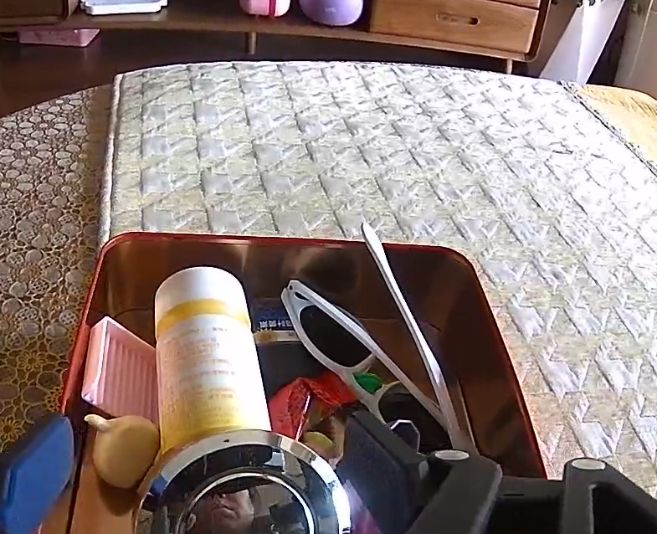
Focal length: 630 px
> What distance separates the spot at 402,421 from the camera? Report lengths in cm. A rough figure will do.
Its depth is about 27 centimetres.
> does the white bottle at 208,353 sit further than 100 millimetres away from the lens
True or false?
true
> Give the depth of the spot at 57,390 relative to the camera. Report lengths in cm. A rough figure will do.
Its depth is about 29 centimetres.
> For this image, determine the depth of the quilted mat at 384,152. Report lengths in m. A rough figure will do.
The depth is 0.51 metres.
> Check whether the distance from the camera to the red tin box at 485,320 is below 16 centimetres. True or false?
false
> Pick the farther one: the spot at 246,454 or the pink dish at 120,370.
The pink dish at 120,370, I'd say.
